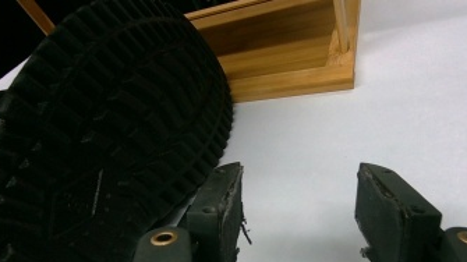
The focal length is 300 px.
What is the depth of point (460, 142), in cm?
15.5
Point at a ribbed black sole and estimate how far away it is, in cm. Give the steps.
Location: (105, 134)
Edges: (6, 92), (153, 223)
Apparent span = sqrt((153 - 6)**2 + (223 - 92)**2) = 197 px
Real span ~ 8.1 cm
Distance = focal length * real span / apparent span = 300 * 8.1 / 197 = 12.3 cm
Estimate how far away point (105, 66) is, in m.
0.136
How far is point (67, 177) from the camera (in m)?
0.121
